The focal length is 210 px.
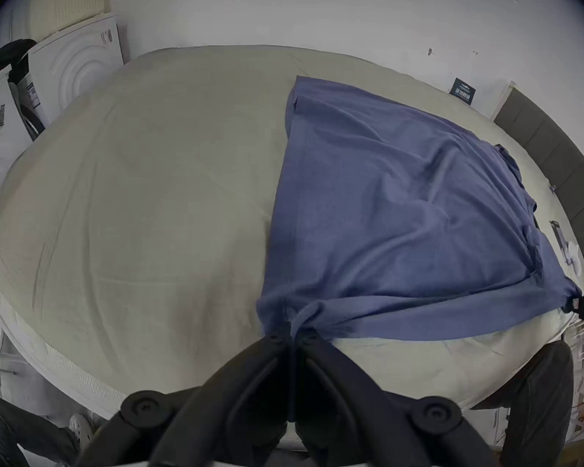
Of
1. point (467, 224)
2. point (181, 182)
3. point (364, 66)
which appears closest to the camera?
point (181, 182)

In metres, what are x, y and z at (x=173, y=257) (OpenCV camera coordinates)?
(-0.097, 0.019, 0.151)

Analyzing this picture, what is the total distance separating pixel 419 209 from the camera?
20.4cm

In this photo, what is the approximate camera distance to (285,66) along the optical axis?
16.72 inches

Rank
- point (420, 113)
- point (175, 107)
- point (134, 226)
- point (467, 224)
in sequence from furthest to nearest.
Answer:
point (420, 113)
point (175, 107)
point (467, 224)
point (134, 226)

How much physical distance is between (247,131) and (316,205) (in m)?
0.13

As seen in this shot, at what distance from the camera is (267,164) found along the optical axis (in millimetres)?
210

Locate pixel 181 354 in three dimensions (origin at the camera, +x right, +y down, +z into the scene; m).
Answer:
(-0.078, 0.086, 0.118)

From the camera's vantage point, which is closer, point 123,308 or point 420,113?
point 123,308

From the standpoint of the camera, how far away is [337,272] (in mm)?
165

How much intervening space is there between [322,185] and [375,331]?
147 millimetres

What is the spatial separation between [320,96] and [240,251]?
292 millimetres

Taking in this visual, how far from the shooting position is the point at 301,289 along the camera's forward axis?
153 millimetres

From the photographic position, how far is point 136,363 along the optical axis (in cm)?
10.7

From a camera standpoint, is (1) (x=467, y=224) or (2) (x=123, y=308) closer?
(2) (x=123, y=308)

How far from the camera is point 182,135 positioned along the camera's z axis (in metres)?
0.23

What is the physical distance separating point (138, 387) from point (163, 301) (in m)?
0.07

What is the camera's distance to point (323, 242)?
0.18 metres

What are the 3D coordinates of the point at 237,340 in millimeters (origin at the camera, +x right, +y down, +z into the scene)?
(-39, 74, 130)

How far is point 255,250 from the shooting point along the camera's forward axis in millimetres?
165

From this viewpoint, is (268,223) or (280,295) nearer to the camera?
(280,295)

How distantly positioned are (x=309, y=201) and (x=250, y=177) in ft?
0.21
